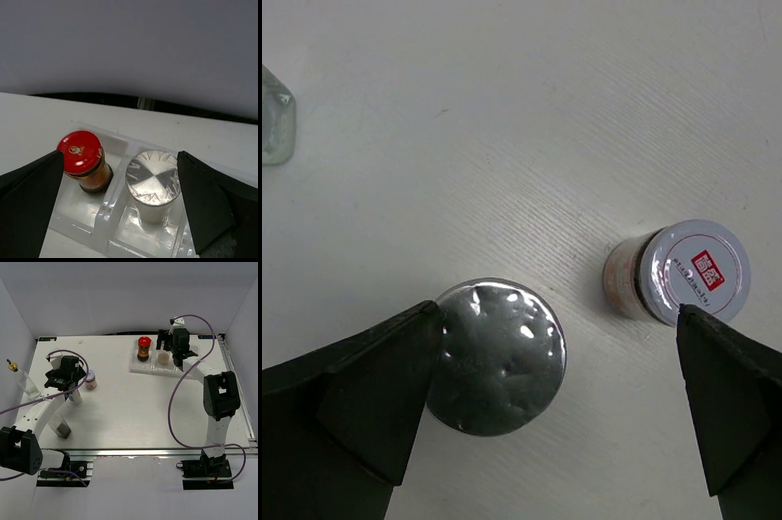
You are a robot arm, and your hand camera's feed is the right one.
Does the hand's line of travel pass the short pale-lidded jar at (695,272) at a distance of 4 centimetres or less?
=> nope
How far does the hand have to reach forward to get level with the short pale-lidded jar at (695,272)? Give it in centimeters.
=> 5.8 centimetres
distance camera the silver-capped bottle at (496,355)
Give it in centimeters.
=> 15.4 centimetres
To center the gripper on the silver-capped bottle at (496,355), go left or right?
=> left
